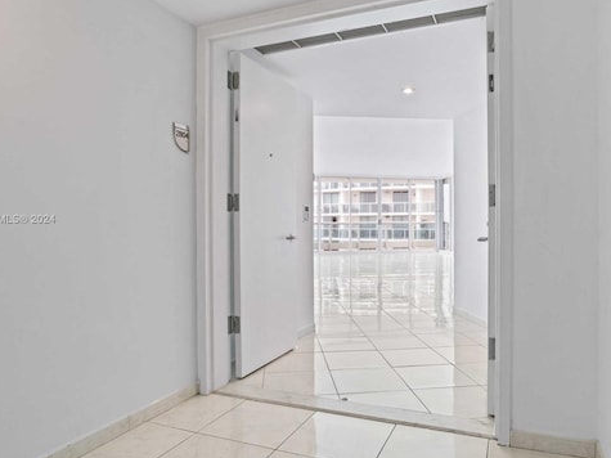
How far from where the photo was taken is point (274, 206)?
11.3 feet

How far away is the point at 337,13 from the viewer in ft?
7.89

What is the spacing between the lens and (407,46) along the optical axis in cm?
306

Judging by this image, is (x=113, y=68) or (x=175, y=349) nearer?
(x=113, y=68)

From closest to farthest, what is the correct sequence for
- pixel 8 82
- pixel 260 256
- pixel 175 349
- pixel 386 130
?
pixel 8 82, pixel 175 349, pixel 260 256, pixel 386 130

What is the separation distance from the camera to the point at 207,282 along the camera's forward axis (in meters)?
2.78

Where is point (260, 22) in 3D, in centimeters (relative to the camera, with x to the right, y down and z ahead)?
(-27, -124, 258)

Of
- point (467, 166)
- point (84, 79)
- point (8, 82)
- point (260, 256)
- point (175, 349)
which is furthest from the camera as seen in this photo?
point (467, 166)

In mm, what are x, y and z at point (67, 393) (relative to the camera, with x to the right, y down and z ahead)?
(-1069, 735, 1961)

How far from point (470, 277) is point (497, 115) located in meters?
3.05

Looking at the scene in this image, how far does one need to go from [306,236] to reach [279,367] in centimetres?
141

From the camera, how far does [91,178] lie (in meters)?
2.08

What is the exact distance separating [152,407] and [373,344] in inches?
82.6

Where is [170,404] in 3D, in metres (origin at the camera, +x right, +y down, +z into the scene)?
(-0.79, 1.02, 2.55)

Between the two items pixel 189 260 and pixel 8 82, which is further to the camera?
pixel 189 260

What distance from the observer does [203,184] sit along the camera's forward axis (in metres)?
2.75

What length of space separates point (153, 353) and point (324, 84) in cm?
269

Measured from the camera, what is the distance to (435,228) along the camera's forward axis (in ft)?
50.9

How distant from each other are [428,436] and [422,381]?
795 mm

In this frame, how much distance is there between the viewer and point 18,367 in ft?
5.76

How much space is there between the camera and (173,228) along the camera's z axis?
2604 mm

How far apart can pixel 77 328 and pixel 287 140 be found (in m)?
2.23

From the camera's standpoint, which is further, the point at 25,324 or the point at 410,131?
the point at 410,131
